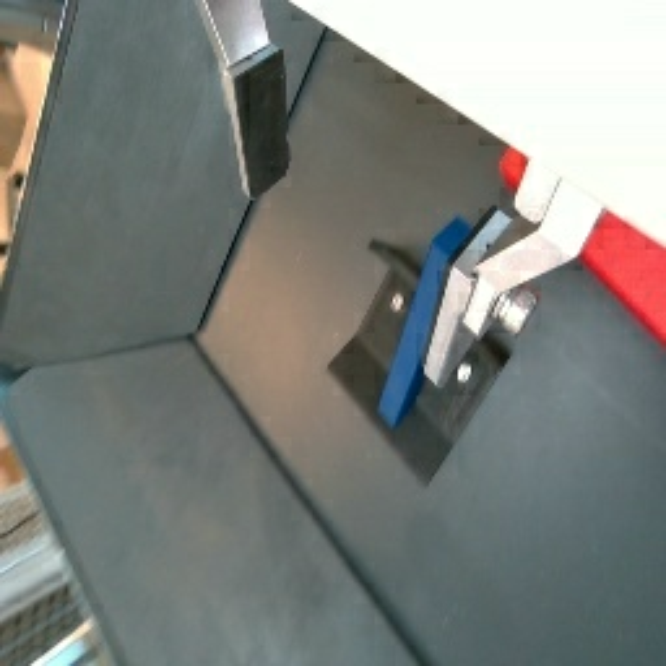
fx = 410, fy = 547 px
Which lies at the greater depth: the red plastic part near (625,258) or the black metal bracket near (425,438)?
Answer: black metal bracket
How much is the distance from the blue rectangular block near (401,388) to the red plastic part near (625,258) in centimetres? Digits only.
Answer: 16.4
